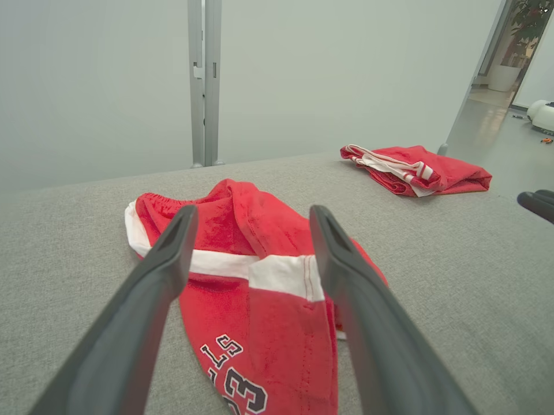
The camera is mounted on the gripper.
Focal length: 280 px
### Which is at a greater distance from the camera, pixel column 442, row 138 or pixel column 152, row 325?
Pixel column 442, row 138

### Report the depth value at pixel column 490, row 190. A rough figure will do.
21 inches

### Between pixel column 490, row 190 and pixel column 152, row 325, how far is it? A rough figure will do.
24 inches

### Camera-to-pixel column 343, row 183 range? A rough figure will do.
18 inches

### Tell me the distance between pixel column 533, row 240 and pixel column 343, row 183. A rough figure will do.
10 inches

